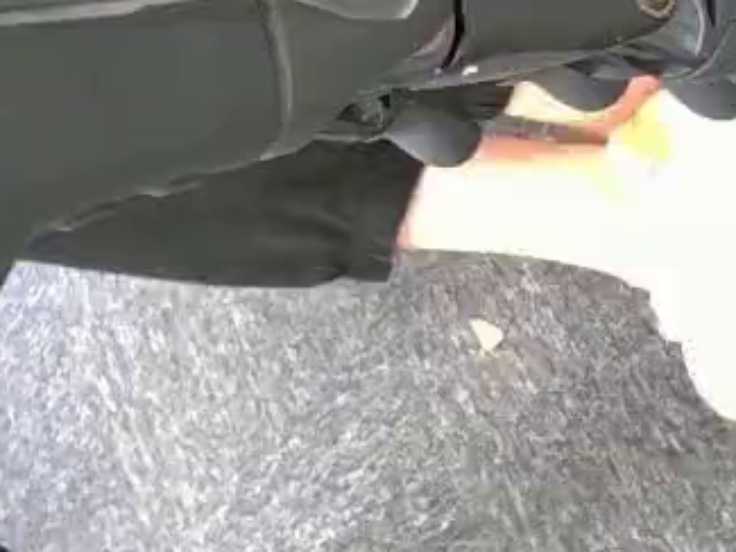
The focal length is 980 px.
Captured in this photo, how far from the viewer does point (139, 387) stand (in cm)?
121.4

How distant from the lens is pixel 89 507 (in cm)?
130.1

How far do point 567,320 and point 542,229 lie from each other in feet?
0.819

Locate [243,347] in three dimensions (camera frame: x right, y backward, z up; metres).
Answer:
(-0.122, -1.069, -0.076)

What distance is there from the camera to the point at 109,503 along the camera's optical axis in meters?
1.266

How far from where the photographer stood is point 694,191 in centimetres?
50.5

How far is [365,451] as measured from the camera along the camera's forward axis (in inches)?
36.87

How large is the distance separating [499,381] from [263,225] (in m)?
0.355

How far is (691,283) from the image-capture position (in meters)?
0.529

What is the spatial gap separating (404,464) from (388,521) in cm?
6.1

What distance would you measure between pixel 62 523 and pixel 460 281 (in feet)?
2.479

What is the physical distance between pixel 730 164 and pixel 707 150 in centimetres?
1.4

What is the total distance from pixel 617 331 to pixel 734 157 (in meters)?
0.254

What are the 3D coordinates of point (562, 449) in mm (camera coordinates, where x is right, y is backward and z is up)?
(155, -768, -139)

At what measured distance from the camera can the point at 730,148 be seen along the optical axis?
49.6 cm

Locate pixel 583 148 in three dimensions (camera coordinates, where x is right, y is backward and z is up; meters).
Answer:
(0.116, -0.526, 0.070)

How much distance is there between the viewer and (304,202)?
1.693ft

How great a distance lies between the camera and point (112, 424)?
1259 millimetres
